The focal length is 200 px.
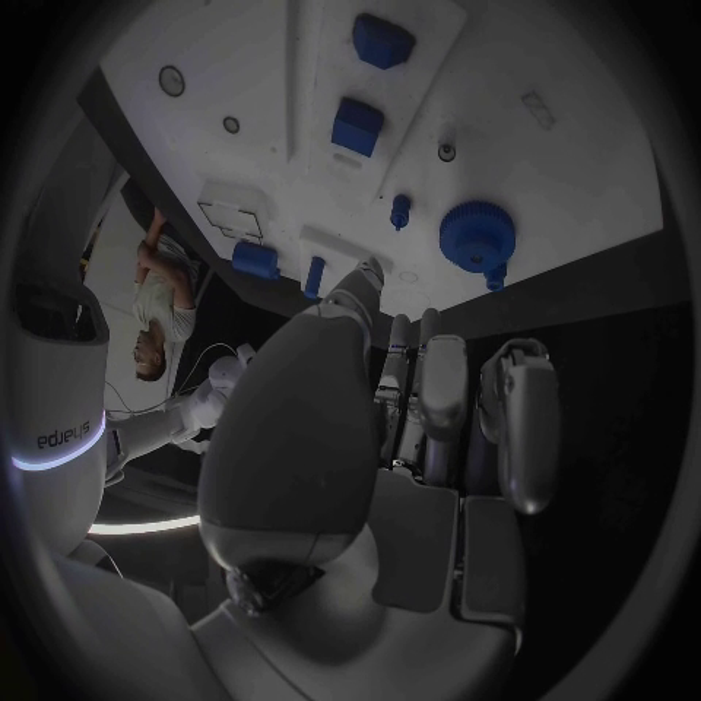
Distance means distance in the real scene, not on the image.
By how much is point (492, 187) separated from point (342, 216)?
0.401 ft

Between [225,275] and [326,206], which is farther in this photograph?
[225,275]

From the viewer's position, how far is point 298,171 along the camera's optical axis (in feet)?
0.403

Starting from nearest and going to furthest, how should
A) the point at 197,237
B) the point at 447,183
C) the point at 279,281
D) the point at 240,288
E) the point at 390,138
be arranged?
the point at 390,138, the point at 447,183, the point at 197,237, the point at 279,281, the point at 240,288

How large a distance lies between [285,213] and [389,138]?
129mm

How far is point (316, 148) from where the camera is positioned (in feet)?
0.314

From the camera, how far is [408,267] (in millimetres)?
210

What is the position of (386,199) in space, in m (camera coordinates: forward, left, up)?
(0.131, -0.024, 0.092)

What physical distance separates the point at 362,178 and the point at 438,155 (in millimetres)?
54

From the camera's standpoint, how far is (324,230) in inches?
7.31

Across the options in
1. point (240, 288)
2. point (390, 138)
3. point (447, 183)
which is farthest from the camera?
point (240, 288)

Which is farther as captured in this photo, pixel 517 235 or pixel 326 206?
pixel 326 206

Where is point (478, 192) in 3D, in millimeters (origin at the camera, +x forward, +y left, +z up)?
(97, -80, 82)

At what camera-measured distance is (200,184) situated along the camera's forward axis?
0.457ft

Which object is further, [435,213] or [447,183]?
[435,213]

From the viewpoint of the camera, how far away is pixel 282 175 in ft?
0.421

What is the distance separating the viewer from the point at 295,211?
0.167 meters

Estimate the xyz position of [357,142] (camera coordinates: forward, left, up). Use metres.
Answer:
(0.074, -0.001, 0.079)

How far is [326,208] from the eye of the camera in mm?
156

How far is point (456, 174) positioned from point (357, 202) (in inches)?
2.83

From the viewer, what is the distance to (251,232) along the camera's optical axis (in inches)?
7.12

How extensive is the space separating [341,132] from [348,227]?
10.4 centimetres

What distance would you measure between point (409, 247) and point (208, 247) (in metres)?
0.352
